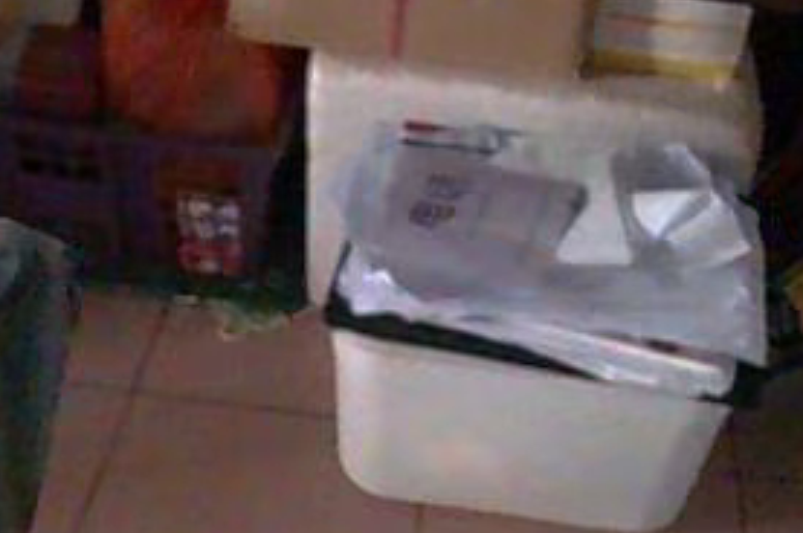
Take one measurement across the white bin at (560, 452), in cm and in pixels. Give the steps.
True size ≈ 29.0 cm
Edges: (337, 400), (692, 483)
Size in pixels = √((692 - 337)² + (483 - 400)²) = 365 px
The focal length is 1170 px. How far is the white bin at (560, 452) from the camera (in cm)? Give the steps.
Depth = focal length × true size / size in pixels = 1170 × 29.0 / 365 = 93.0 cm
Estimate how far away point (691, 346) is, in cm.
81.8
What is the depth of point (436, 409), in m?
0.899
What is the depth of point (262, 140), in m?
1.069
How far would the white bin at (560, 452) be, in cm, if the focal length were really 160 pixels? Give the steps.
Depth = focal length × true size / size in pixels = 160 × 29.0 / 365 = 12.7 cm
